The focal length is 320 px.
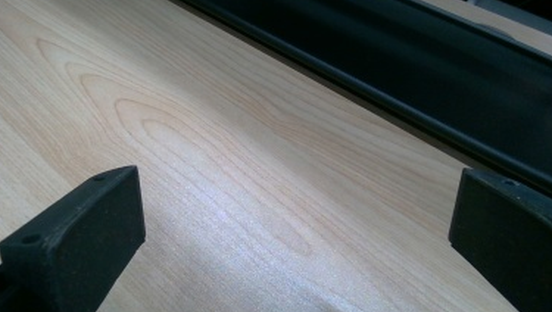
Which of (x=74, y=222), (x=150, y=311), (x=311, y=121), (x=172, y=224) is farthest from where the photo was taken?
(x=311, y=121)

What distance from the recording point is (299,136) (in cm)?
24.4

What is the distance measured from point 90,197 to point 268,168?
0.487 feet

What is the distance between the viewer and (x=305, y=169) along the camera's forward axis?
0.222 m

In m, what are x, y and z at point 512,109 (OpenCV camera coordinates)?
(0.215, -0.042, 0.294)

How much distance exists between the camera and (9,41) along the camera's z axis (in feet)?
0.821

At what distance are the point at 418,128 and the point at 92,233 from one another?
0.877 ft

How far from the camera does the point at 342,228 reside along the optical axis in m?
0.195

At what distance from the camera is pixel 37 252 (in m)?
0.056

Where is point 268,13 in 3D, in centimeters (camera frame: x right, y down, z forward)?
(-0.8, -15.1, 34.0)

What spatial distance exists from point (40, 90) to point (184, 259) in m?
0.167

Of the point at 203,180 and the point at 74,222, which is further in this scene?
the point at 203,180

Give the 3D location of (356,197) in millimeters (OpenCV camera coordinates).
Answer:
(54, 28, 214)

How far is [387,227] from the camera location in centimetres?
20.2

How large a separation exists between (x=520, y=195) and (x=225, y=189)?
15.1 cm

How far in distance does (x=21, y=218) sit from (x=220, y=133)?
0.124m

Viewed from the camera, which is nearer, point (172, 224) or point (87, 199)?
point (87, 199)

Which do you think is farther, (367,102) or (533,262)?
(367,102)

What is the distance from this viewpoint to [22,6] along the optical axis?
0.288 metres

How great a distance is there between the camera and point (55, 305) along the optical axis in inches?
2.33

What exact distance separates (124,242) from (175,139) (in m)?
0.139

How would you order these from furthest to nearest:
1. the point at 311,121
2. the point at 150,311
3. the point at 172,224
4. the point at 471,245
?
the point at 311,121, the point at 172,224, the point at 150,311, the point at 471,245

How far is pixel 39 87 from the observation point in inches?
8.79
